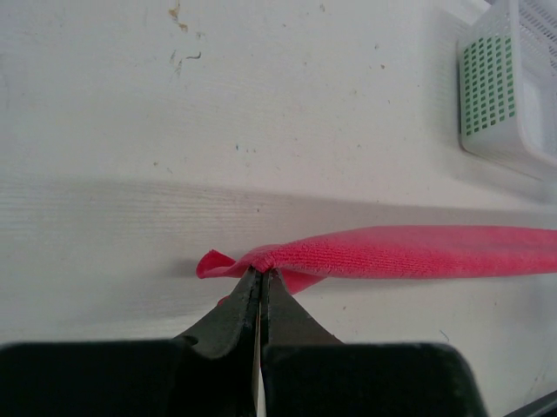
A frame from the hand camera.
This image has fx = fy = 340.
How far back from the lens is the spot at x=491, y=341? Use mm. Looks like 504 millimeters.
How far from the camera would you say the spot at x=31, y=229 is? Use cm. 23.3 centimeters from the camera.
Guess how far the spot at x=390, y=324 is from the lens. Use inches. Depth: 15.7 inches.
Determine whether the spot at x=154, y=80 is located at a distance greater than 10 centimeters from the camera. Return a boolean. True
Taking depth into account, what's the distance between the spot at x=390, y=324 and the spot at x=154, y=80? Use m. About 0.359 meters, straight-line.
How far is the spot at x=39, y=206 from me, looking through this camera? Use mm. 237 millimeters or so.
